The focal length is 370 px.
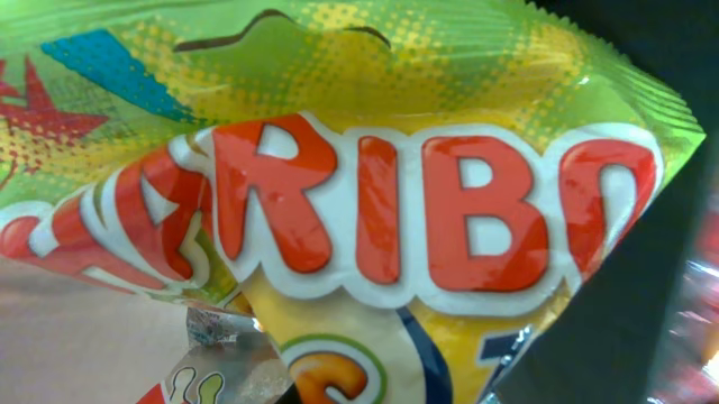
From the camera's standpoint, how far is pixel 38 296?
131mm

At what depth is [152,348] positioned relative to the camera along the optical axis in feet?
0.484

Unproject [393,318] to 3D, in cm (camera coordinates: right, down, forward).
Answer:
(0.5, 1.9, 5.9)

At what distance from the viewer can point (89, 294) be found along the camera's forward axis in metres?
0.135

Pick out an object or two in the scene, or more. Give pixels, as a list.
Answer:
- Haribo packet (371, 213)
- container (685, 67)

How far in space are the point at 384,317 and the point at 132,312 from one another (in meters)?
0.126

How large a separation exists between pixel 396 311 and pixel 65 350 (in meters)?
0.150

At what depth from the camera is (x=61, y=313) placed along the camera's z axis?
0.135 m

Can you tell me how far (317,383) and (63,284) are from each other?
0.124m

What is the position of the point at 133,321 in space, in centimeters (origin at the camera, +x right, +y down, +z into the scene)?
(-9.0, 4.7, 14.2)

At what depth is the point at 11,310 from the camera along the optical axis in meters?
0.131

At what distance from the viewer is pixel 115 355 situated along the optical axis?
14.4 cm

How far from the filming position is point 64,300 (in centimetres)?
13.4

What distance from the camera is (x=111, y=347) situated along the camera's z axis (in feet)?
0.470
